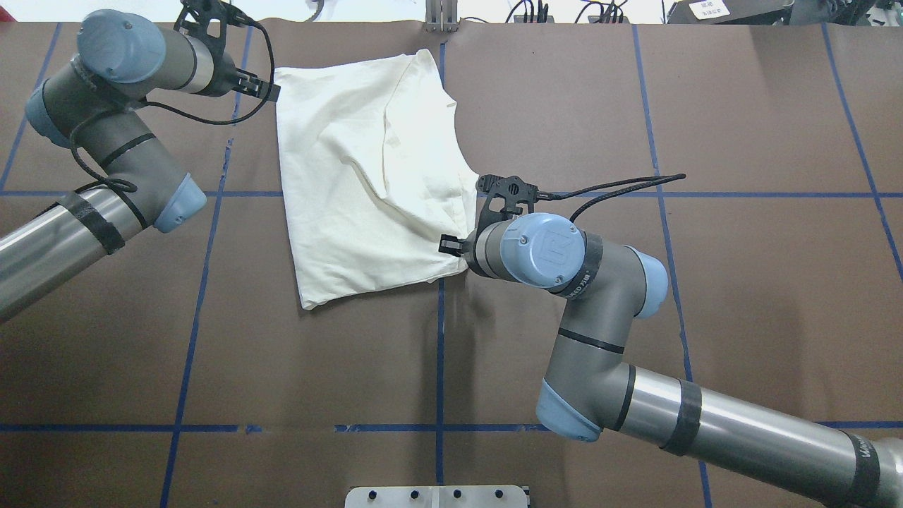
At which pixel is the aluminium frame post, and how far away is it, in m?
(440, 15), 0.990 m
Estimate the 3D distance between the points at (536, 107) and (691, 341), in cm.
51.3
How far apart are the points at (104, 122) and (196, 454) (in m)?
0.482
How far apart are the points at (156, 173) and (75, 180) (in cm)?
43.0
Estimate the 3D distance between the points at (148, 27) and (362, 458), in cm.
62.5
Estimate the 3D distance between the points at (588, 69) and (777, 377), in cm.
66.0
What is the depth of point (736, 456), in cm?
49.7
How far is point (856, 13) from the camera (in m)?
1.126
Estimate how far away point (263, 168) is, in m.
0.912
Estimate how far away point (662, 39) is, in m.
1.027
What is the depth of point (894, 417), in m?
0.769
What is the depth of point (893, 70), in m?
1.011
